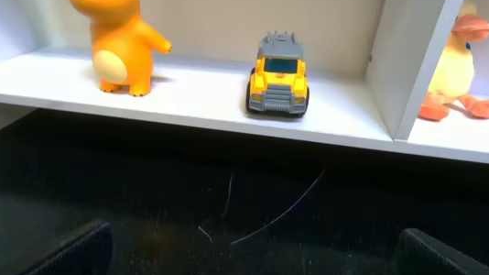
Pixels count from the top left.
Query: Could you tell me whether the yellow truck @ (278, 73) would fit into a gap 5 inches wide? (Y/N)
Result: Y.
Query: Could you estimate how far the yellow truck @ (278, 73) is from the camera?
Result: 11.4 inches.
